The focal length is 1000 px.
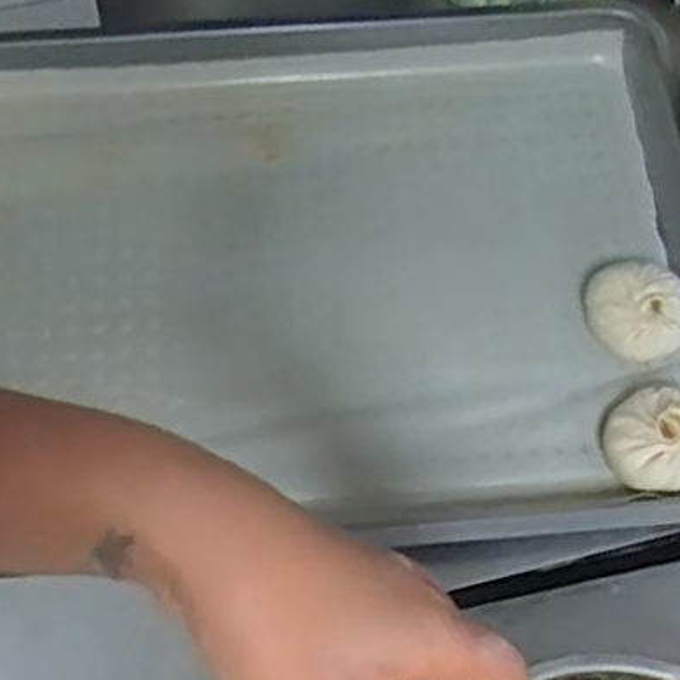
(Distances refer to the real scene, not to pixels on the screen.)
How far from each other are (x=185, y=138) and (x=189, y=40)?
0.252 ft

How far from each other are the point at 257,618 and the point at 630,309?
16.92 inches

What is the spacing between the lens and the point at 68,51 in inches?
28.82

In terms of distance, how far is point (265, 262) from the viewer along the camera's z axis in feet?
2.282

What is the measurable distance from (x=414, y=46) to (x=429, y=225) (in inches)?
5.84

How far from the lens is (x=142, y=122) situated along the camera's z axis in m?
0.728

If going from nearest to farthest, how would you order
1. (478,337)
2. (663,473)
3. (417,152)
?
1. (663,473)
2. (478,337)
3. (417,152)

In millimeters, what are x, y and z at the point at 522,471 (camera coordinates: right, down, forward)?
(116, 84, 640)

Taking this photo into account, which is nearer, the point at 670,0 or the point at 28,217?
the point at 28,217

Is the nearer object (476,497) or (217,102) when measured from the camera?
(476,497)

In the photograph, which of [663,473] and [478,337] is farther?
[478,337]

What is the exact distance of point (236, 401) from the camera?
2.125 ft

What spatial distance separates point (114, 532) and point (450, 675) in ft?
0.391

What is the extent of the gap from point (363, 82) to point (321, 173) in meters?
0.084

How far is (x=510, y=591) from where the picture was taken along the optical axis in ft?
2.025

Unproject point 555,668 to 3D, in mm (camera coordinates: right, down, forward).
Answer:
(110, 168, 518)

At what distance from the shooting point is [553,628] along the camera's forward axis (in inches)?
24.04

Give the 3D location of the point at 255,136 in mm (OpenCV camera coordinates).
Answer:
(-63, -151, 737)

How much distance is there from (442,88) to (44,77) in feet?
0.985

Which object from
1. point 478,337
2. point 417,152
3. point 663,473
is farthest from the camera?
point 417,152

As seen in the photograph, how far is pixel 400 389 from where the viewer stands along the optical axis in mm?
660

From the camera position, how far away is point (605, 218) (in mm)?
718

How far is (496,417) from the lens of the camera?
0.656 meters
